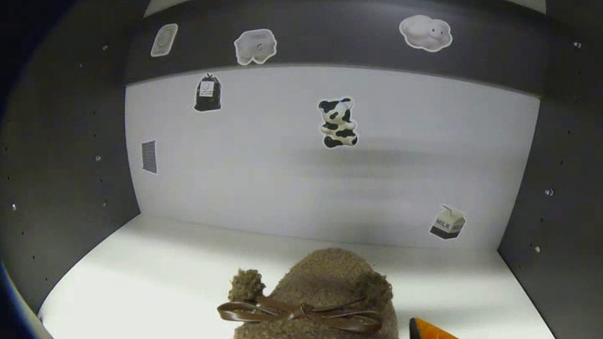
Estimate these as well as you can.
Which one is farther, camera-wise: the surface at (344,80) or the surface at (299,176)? the surface at (299,176)
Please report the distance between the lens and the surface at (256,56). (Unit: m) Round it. 0.25 metres
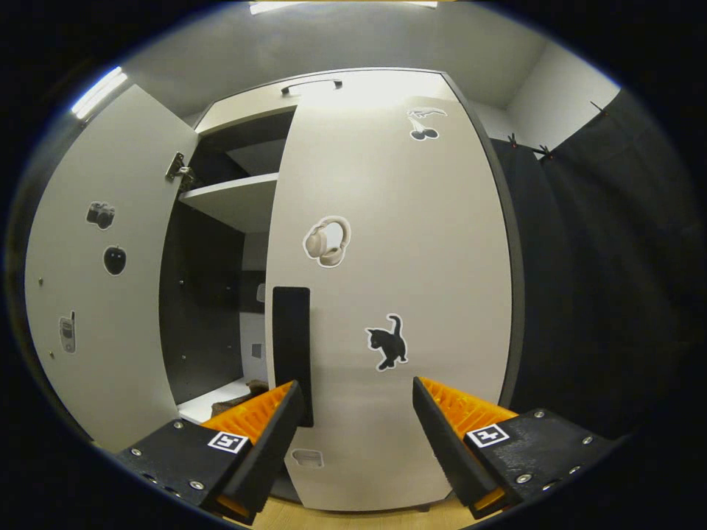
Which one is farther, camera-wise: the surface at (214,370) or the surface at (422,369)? the surface at (214,370)
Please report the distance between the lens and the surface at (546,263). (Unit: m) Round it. 0.61 metres
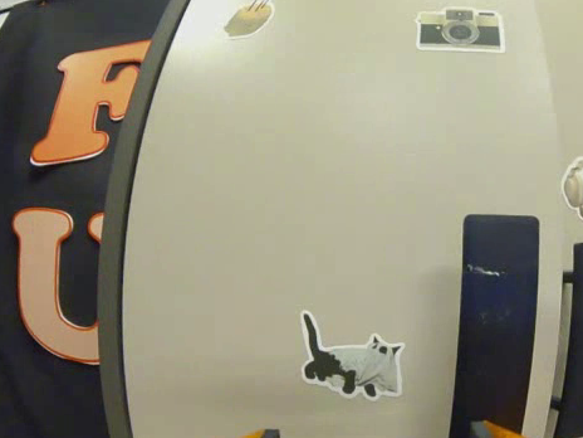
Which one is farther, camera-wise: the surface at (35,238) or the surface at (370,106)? the surface at (35,238)
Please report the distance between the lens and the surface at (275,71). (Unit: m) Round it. 0.25 metres
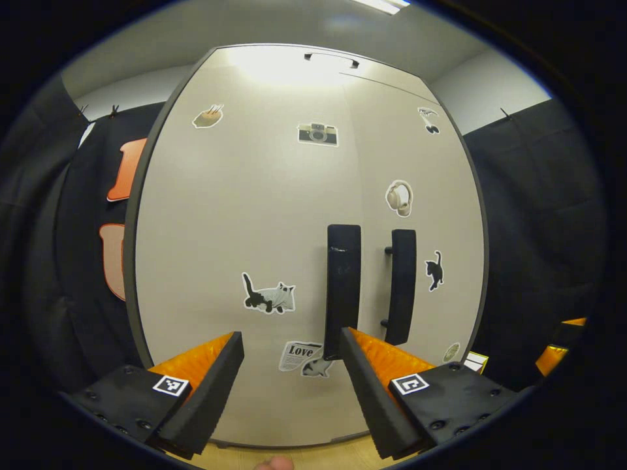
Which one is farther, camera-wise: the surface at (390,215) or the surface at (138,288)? the surface at (390,215)
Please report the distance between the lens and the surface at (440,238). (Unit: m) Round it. 0.26 metres
